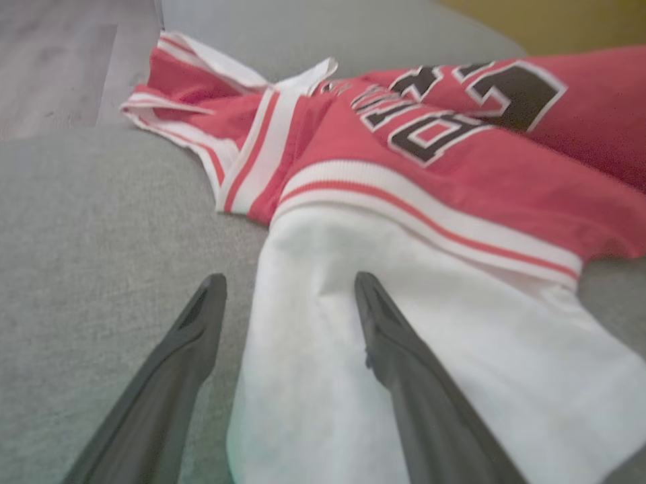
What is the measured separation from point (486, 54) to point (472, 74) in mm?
404

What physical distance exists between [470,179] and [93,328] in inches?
6.39

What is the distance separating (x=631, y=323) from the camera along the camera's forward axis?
0.429 ft

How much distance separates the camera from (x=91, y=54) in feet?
4.262

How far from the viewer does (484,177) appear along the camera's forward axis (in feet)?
0.500

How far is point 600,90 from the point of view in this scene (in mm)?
154

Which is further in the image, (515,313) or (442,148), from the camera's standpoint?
(442,148)

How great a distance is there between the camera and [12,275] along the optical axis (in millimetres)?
115

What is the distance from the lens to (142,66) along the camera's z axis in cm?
123.5

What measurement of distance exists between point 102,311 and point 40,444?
4.4 cm

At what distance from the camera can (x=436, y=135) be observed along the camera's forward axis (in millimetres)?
162

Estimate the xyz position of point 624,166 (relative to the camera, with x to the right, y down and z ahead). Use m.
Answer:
(0.134, -0.034, 0.155)

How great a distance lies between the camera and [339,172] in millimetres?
114

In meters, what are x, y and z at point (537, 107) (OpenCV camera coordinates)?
(0.101, -0.064, 0.166)

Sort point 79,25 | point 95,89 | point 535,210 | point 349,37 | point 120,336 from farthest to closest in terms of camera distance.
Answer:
point 79,25, point 95,89, point 349,37, point 535,210, point 120,336

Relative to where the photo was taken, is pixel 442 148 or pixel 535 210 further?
pixel 442 148

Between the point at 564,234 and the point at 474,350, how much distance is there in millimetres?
63

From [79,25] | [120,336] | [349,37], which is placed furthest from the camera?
[79,25]

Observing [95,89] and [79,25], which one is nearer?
[95,89]

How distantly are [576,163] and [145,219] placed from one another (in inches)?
7.61

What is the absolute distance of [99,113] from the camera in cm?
95.4

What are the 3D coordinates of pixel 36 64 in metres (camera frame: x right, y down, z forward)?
(-1.144, -0.722, 1.198)

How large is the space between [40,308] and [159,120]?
0.499 ft
